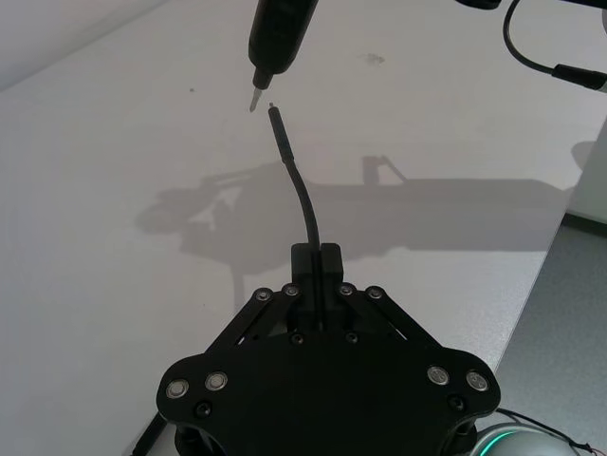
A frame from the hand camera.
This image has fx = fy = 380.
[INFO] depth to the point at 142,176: 303 millimeters
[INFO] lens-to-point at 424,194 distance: 269 millimeters
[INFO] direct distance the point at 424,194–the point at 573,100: 175 millimeters
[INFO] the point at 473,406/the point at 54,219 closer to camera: the point at 473,406
